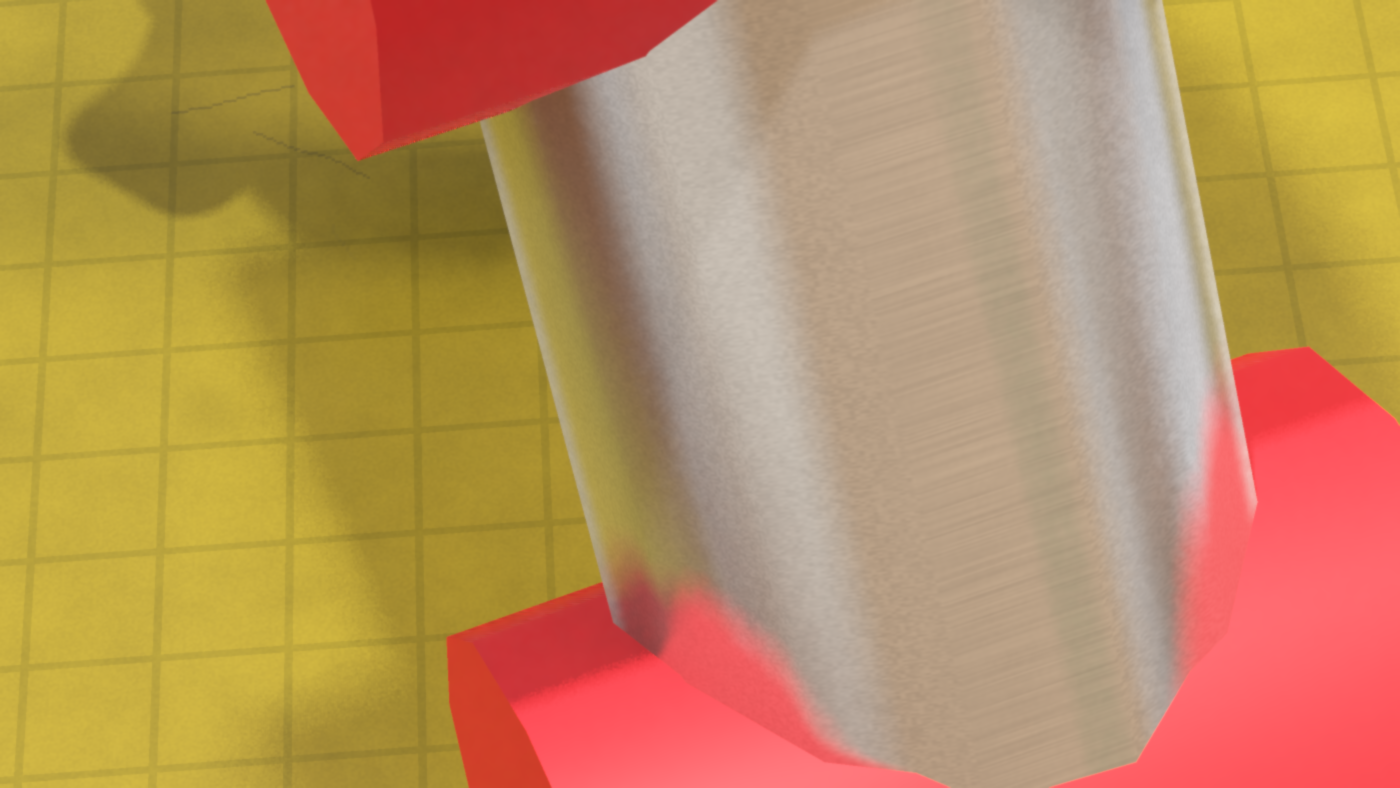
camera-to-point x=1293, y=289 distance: 80.7 cm
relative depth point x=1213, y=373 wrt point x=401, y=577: -28.7 cm
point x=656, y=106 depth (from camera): 44.6 cm
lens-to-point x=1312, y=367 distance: 52.3 cm
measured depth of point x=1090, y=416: 46.6 cm
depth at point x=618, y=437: 47.5 cm
